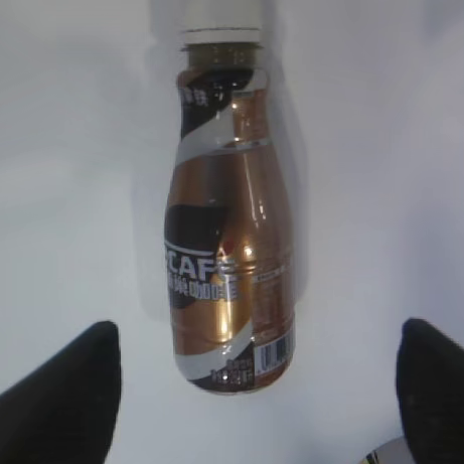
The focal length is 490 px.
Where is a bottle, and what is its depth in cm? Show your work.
Position in the image: (227, 220)
Opposite edges: (168, 197), (286, 195)
Size in the image = √((286 − 168)² + (197 − 195)²) = 118 px
Real size ≈ 5.0 cm
Distance from the camera = focal length × real size ÷ size in the image = 490 × 5.0 ÷ 118 = 20.8 cm
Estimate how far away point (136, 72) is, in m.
0.226
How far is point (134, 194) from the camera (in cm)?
24.5
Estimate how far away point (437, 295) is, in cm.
26.7
